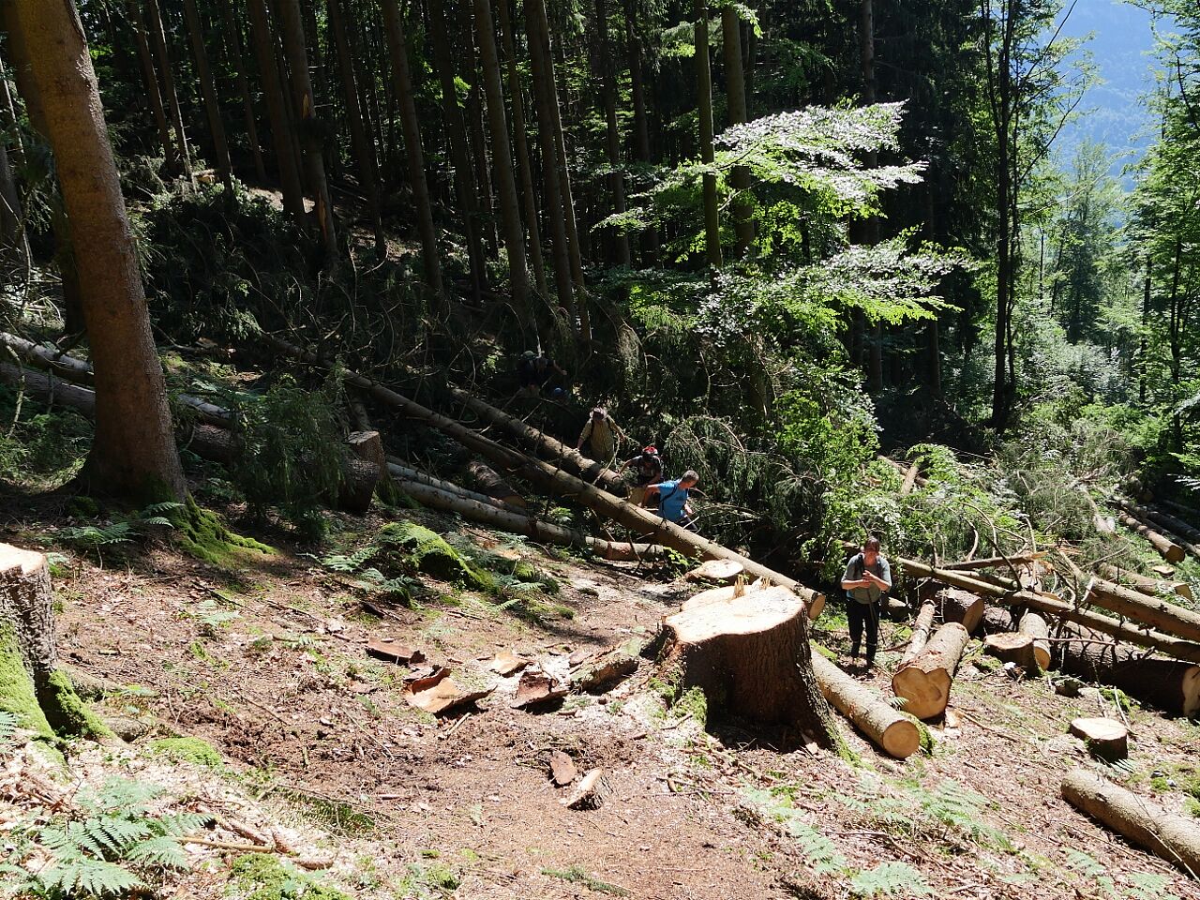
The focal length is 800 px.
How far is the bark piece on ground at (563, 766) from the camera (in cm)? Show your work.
Endpoints: (560, 751), (560, 787)
Physical span ≈ 20.6 cm
Apparent span = 787 - 751 = 36 px
Distance = focal length × physical span / apparent span = 800 × 20.6 / 36 = 457.8 cm
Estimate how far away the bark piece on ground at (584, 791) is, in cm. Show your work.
Endpoints: (601, 770), (568, 808)
Physical span ≈ 27.6 cm
Apparent span = √((601 - 568)² + (808 - 770)²) = 50 px
Distance = focal length × physical span / apparent span = 800 × 27.6 / 50 = 441.6 cm
